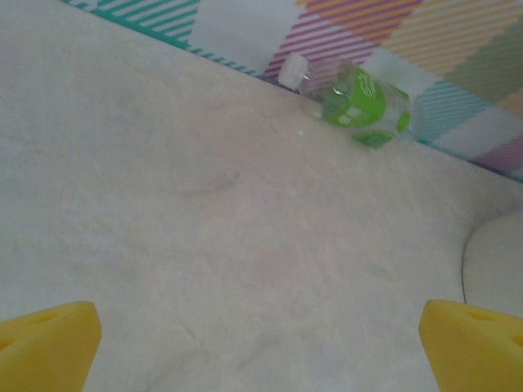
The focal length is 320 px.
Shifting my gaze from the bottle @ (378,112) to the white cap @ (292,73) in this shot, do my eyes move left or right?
left
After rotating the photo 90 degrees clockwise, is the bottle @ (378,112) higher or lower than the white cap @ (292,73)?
lower
